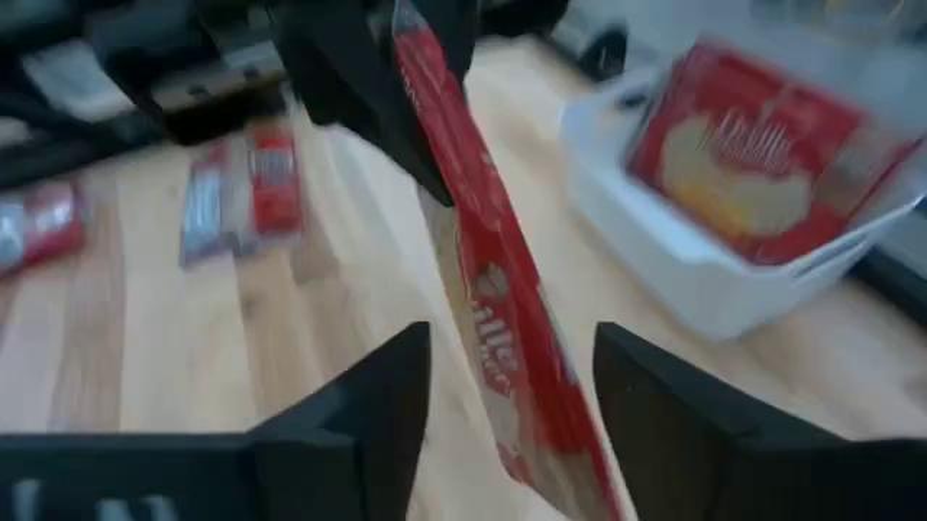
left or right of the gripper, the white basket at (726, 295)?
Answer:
Right.
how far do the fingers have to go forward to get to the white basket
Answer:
14.7 centimeters.
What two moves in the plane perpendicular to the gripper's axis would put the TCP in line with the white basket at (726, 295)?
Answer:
13.5 centimeters to the right, then 5.6 centimeters down.
